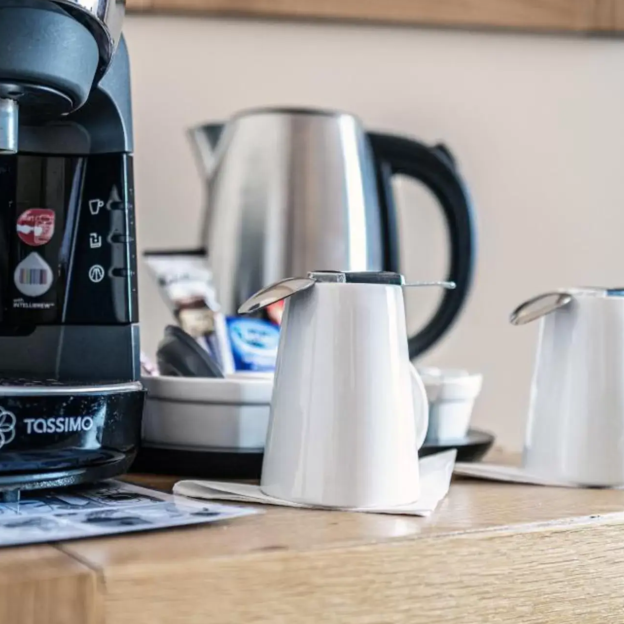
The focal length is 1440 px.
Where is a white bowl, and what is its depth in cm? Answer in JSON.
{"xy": [207, 411], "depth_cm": 82.6}
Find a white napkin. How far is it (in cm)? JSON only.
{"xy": [256, 494], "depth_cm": 74.9}
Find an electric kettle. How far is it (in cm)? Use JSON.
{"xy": [321, 202], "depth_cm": 101.5}
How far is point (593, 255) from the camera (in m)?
1.228
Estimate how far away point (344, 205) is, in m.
1.018
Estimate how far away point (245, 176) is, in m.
1.033
